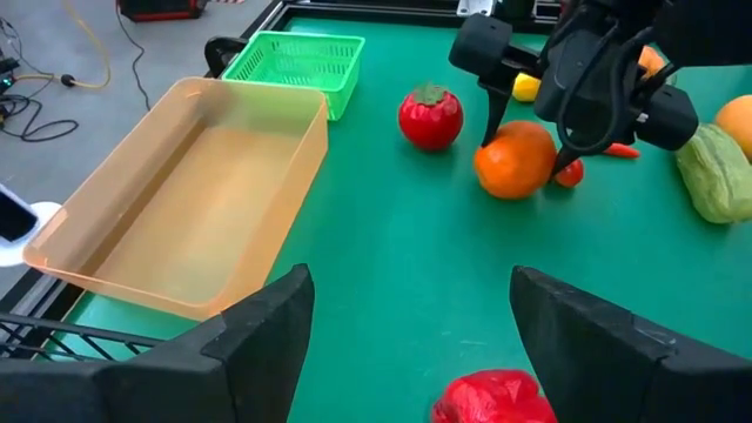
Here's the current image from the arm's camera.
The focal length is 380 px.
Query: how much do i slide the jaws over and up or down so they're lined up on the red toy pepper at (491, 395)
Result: 59 millimetres right and 129 millimetres down
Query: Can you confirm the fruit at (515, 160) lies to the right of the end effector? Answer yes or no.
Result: Yes
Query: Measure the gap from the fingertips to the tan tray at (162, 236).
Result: 363 millimetres
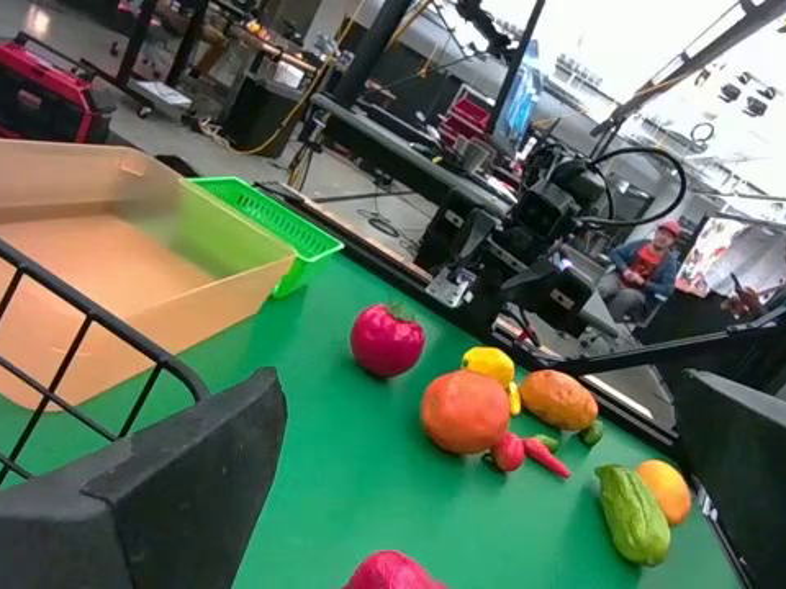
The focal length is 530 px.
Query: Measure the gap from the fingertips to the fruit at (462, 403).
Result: 335 millimetres
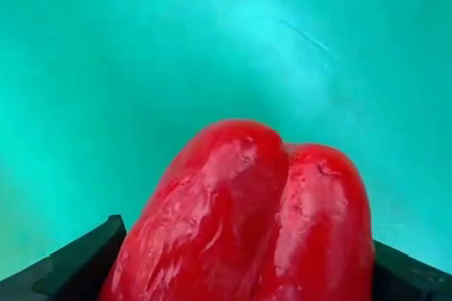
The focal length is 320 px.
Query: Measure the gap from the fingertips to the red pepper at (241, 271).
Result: 41 millimetres
